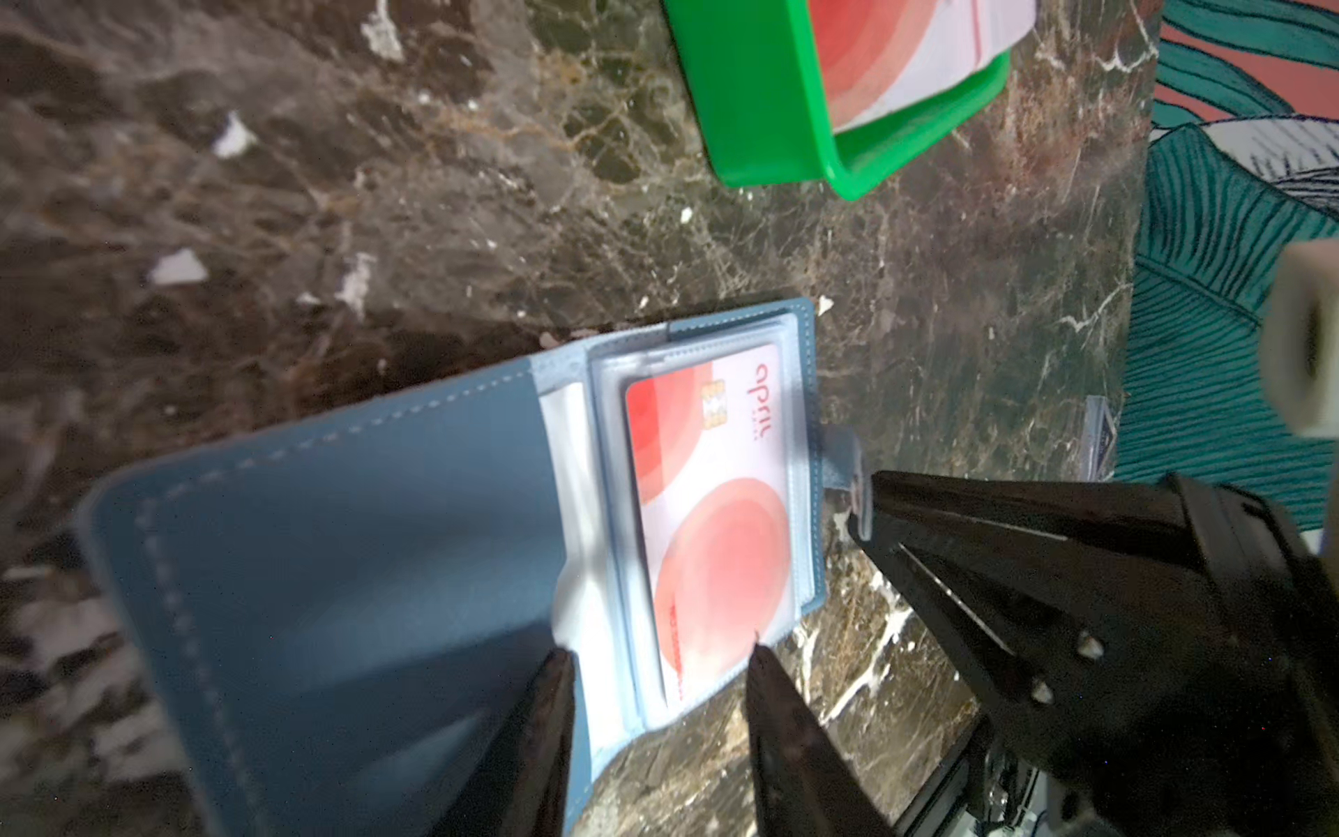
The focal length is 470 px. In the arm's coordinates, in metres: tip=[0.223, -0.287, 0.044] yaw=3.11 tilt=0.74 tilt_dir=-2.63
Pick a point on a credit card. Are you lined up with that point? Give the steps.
Credit card: at (713, 522)
Where the gripper would land if lowered vertically: (610, 631)
Offset right in the image ~ 0.030 m
Offset up in the image ~ 0.019 m
Image right, in the arm's axes = (cos(yaw), sin(yaw)) = (cos(3.11), sin(3.11)) = (-1.000, 0.032)
Image up, in the arm's axes = (-sin(yaw), cos(yaw)) = (-0.032, -1.000)
Move = offset right * image right + offset up * image up = 0.030 * (-1.000, 0.032) + 0.019 * (-0.032, -1.000) = (-0.031, -0.018) m
New position = tip + move = (0.223, -0.287) + (-0.031, -0.018) = (0.192, -0.305) m
Length of the move = sqrt((-0.031)**2 + (-0.018)**2) = 0.036 m
Lined up (within 0.02 m)? 0.036 >= 0.02, so no
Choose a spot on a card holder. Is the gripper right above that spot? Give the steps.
Card holder: at (325, 544)
Where the gripper would land if lowered vertically: (610, 631)
Offset right in the image ~ -0.052 m
Offset up in the image ~ 0.033 m
Image right, in the arm's axes = (cos(yaw), sin(yaw)) = (cos(3.11), sin(3.11)) = (-1.000, 0.032)
Image up, in the arm's axes = (-sin(yaw), cos(yaw)) = (-0.032, -1.000)
Move = offset right * image right + offset up * image up = -0.052 * (-1.000, 0.032) + 0.033 * (-0.032, -1.000) = (0.051, -0.035) m
New position = tip + move = (0.223, -0.287) + (0.051, -0.035) = (0.274, -0.322) m
Length of the move = sqrt(0.051**2 + (-0.035)**2) = 0.062 m
Lined up (within 0.02 m)? 0.062 >= 0.02, so no
